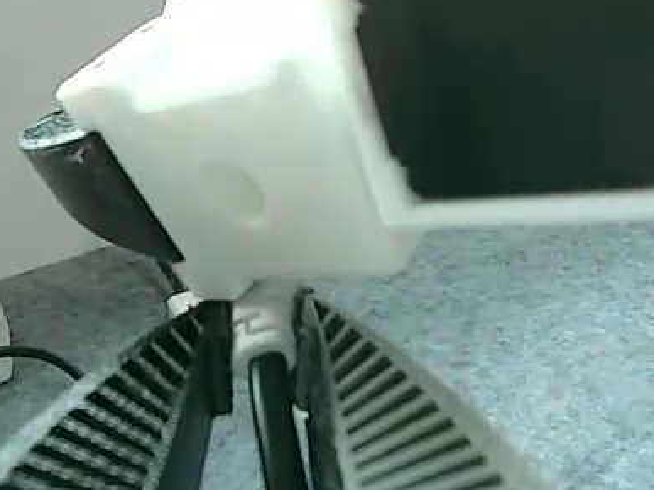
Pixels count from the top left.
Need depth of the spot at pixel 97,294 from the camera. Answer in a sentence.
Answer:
The distance from the camera to the spot at pixel 97,294 is 19 inches.
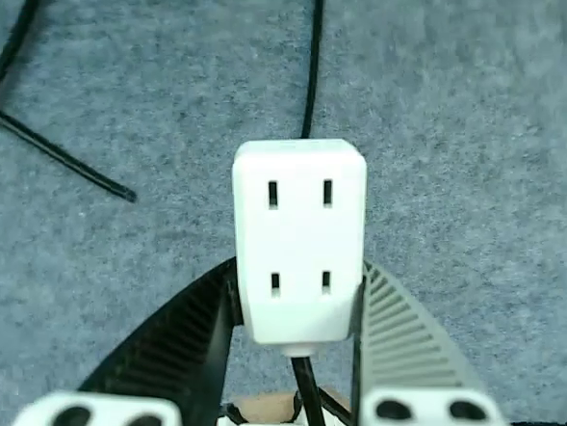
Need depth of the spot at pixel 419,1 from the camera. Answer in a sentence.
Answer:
The distance from the camera to the spot at pixel 419,1 is 7 inches.
